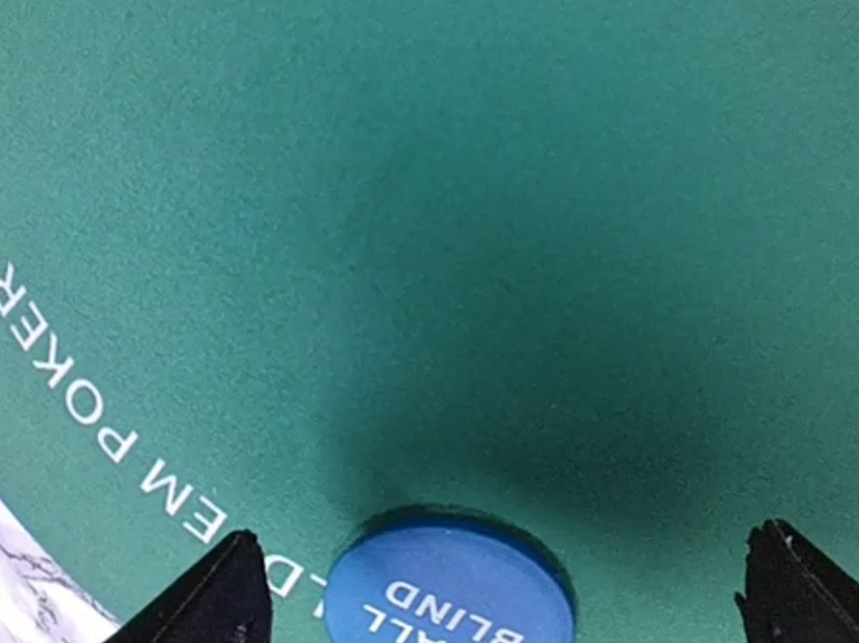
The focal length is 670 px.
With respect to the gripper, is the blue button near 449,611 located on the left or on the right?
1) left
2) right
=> 1) left
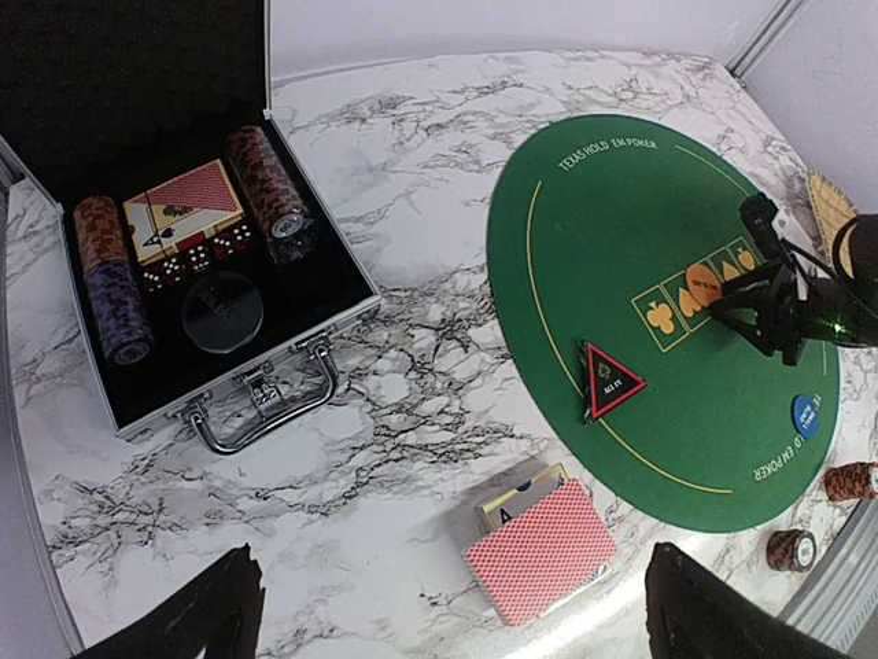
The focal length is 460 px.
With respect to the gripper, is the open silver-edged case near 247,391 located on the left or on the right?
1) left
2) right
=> 1) left
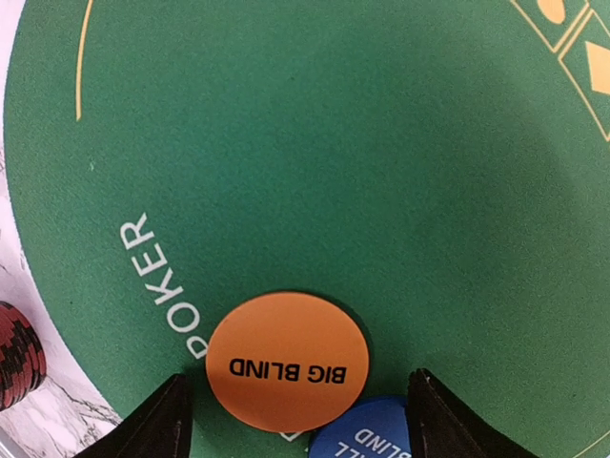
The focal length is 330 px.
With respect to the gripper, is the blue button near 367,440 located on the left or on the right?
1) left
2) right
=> 2) right
